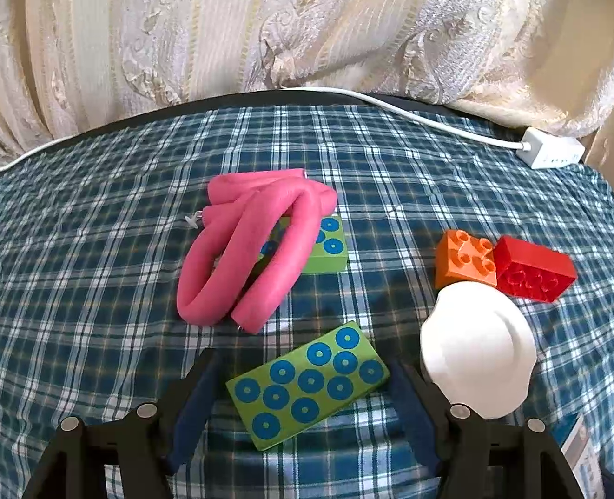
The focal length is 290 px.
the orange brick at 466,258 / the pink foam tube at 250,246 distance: 109 millimeters.
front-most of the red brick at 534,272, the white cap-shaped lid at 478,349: The white cap-shaped lid.
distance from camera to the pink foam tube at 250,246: 122 millimeters.
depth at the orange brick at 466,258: 135 millimeters.
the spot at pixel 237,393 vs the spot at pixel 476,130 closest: The spot at pixel 237,393.
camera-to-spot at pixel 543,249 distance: 130 millimeters.
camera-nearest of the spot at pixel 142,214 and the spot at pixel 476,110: The spot at pixel 142,214.
